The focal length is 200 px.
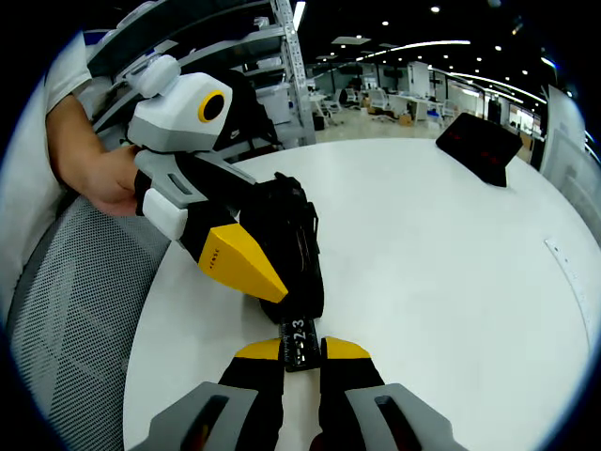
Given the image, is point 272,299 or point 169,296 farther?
point 169,296

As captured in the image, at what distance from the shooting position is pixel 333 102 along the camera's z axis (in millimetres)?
4287

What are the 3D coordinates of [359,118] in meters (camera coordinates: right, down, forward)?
(1.205, -2.604, 3.644)

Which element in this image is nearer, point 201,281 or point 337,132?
point 201,281

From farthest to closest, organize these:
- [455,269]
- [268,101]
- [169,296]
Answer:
[268,101] → [169,296] → [455,269]

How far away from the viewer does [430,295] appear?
0.14 meters

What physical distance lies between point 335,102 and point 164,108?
550.7 cm

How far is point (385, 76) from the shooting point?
12.562 ft

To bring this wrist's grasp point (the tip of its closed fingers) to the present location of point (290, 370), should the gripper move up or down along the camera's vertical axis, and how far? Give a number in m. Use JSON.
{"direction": "down", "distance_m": 0.025}

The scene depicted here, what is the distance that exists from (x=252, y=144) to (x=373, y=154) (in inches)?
27.94

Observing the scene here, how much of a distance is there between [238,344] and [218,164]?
156 millimetres

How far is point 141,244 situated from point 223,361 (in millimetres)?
217

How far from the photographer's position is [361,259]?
17.9 centimetres

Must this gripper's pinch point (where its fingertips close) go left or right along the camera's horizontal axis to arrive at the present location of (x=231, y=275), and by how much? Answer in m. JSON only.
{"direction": "left", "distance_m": 0.046}

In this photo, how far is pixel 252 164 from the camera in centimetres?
42.8

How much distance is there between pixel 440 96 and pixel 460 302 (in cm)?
595.5

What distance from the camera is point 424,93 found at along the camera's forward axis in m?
3.43

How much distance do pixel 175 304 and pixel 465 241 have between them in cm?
32.2

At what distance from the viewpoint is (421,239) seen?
0.18m

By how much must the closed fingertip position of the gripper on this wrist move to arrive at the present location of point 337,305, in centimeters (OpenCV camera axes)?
(2.3, -0.9, 2.4)

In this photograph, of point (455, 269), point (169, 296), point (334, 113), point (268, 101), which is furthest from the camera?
point (334, 113)

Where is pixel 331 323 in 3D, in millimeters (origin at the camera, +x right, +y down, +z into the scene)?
(20, 64, 139)

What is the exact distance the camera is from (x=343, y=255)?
7.36 inches

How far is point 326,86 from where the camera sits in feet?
14.27

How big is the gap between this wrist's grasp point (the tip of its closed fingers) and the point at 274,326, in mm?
33

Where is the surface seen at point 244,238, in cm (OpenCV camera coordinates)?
(-3.5, 0.0, 11.4)

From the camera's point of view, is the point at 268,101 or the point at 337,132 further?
the point at 337,132
